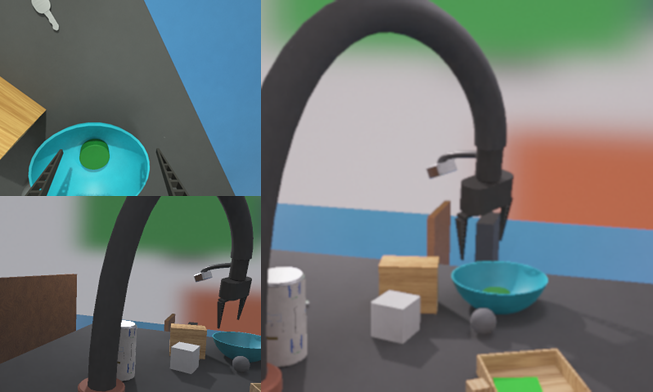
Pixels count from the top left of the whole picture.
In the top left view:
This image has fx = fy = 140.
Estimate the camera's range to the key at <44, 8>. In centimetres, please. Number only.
16.1

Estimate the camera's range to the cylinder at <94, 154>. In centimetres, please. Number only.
20.4

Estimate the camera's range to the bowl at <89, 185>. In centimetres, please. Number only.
22.7

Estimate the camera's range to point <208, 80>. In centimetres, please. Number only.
137.6

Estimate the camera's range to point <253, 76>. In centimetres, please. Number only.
149.1

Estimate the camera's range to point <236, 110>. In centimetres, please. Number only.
156.1

